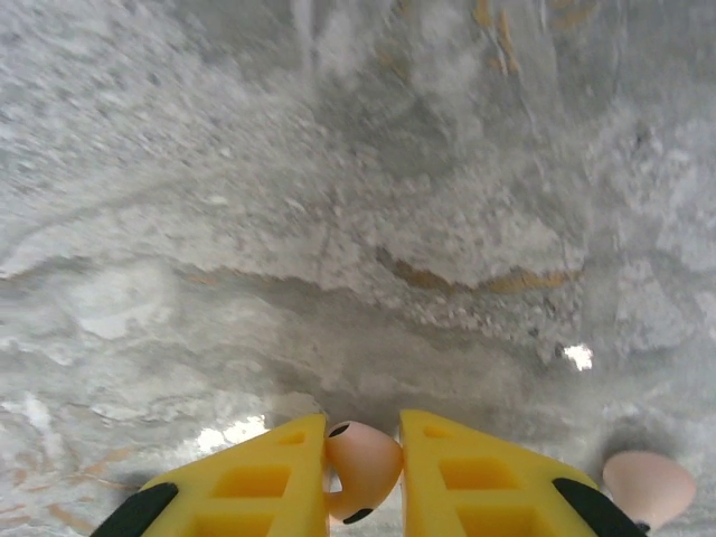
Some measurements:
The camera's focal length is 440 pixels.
I'd like to know the distance between the pale pink earbud at x=365, y=468 and the spot at pixel x=427, y=34.
82 mm
Depth to the pale pink earbud at x=365, y=468, please.
87 mm
Which of the two, the spot at pixel x=66, y=380 or the spot at pixel x=427, y=34, is further from the camera?
the spot at pixel x=66, y=380
How far does the spot at pixel x=652, y=219 lie from the point of view of this shot?
81 mm
